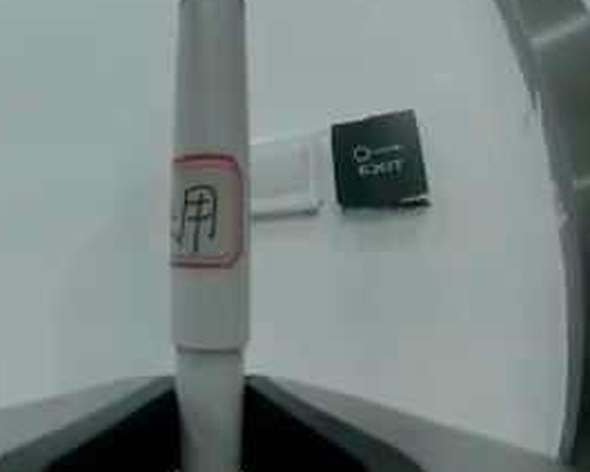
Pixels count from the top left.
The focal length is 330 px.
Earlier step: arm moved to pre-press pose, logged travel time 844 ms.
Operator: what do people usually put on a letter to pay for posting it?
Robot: A postage stamp
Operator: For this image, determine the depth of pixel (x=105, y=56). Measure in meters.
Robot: 0.481 m
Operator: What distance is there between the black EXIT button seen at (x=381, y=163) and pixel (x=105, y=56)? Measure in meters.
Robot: 0.500 m
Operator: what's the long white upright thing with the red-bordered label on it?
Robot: It's a white rod-like tool with a handwritten sticker on it.
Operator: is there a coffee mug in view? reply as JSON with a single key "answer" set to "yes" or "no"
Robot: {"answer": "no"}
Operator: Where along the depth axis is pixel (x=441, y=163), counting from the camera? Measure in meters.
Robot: 0.333 m
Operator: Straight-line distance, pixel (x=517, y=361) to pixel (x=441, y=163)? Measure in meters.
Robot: 0.202 m
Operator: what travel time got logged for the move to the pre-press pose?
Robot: The logged travel time was 844 ms.
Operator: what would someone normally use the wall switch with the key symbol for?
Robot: It's normally pressed to unlock or open a door on the way out.
